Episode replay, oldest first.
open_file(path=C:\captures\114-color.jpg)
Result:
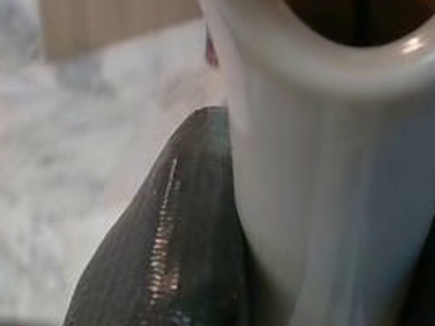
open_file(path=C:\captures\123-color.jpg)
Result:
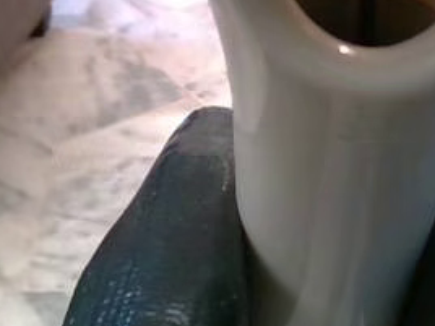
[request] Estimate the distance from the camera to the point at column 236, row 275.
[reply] Roughly 2.5 inches.
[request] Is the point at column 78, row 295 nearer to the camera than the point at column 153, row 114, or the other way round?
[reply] The point at column 78, row 295.
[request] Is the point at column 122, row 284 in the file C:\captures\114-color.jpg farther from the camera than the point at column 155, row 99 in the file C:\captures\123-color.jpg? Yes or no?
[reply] No.
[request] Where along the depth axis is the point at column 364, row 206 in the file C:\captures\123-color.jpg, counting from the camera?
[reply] Roughly 2.4 inches.
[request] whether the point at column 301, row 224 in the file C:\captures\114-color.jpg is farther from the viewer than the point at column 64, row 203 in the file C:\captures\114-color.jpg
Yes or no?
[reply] No.
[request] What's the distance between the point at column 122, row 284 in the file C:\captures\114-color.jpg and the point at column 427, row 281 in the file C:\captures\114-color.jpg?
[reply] Roughly 1.3 inches.
